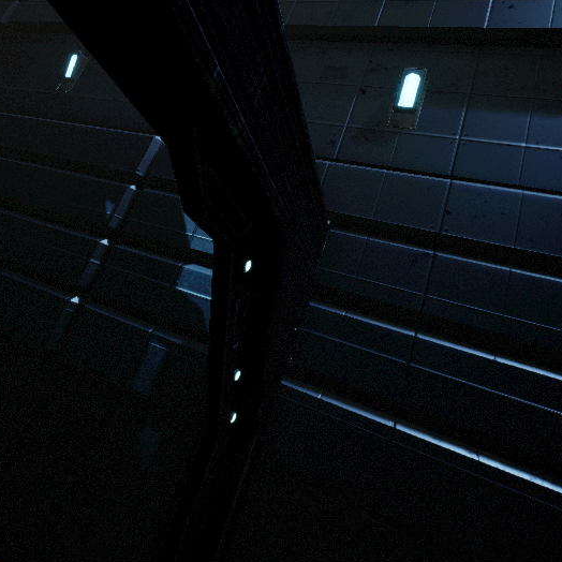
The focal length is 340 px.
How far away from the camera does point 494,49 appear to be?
4643mm

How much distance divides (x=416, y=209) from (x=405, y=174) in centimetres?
53

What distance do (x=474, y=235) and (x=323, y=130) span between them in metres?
2.55

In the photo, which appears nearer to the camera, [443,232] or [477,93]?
[443,232]

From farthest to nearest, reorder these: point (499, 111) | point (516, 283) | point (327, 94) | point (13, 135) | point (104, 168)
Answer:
point (13, 135)
point (104, 168)
point (327, 94)
point (499, 111)
point (516, 283)

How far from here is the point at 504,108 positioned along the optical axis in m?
4.36

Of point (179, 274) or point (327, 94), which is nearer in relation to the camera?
point (179, 274)

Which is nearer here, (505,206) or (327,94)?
(505,206)

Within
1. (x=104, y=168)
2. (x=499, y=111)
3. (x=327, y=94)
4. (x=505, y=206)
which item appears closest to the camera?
(x=505, y=206)

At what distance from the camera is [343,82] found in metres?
5.09

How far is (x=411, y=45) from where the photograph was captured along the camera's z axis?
5.00 meters

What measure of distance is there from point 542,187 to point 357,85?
2.85 meters

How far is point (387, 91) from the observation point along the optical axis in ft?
15.9

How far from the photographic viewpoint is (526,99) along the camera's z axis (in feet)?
14.2

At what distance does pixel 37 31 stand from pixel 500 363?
11.0 meters

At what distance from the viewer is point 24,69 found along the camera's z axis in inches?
284

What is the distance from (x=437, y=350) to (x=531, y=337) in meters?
0.88

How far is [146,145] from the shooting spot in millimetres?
5373

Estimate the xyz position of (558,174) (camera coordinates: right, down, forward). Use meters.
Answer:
(3.25, -1.26, 3.98)

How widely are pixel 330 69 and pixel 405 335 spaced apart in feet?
13.9

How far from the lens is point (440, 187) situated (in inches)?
159

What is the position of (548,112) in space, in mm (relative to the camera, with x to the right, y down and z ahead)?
(3365, -2131, 4217)

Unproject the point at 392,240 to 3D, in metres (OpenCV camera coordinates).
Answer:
(1.32, -0.49, 4.08)
